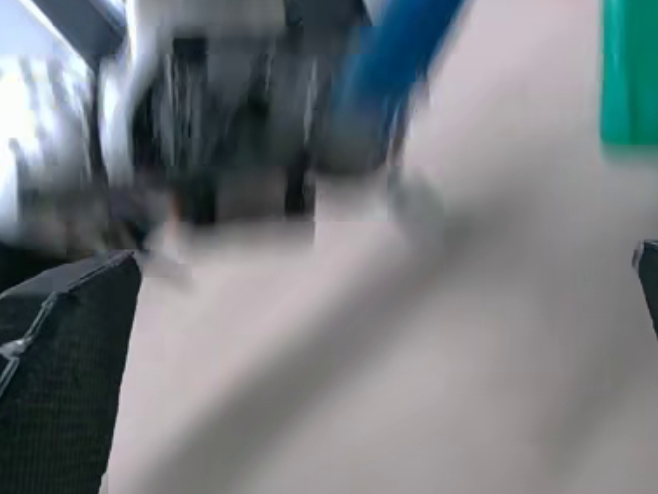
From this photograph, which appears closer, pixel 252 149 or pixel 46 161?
pixel 252 149

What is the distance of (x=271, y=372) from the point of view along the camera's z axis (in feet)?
1.067

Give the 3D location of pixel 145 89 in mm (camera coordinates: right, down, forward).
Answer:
(-51, -44, 189)

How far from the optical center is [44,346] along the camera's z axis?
0.232ft

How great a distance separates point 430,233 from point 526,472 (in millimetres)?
142

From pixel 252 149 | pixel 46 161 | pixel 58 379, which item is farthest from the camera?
pixel 46 161

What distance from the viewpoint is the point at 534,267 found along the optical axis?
10.00 inches

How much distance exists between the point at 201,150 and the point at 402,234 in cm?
16.8

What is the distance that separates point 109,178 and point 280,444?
12.5 centimetres

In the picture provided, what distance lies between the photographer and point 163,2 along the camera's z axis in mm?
192

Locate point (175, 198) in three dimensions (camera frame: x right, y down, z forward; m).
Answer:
(-0.042, -0.013, 0.186)

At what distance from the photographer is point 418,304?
28.7 centimetres

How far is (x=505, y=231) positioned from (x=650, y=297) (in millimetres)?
185

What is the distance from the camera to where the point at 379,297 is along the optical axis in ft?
1.015

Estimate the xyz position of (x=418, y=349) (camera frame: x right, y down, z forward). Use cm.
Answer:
(3.4, 3.9, 26.6)

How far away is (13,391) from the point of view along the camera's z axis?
65 millimetres

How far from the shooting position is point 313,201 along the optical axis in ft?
0.655

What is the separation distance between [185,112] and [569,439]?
13.8 centimetres

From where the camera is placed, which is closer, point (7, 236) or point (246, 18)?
point (246, 18)

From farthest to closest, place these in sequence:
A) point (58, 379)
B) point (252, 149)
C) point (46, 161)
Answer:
point (46, 161) > point (252, 149) > point (58, 379)

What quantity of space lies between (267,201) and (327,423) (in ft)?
0.380

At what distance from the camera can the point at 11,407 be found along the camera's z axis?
6.4 cm
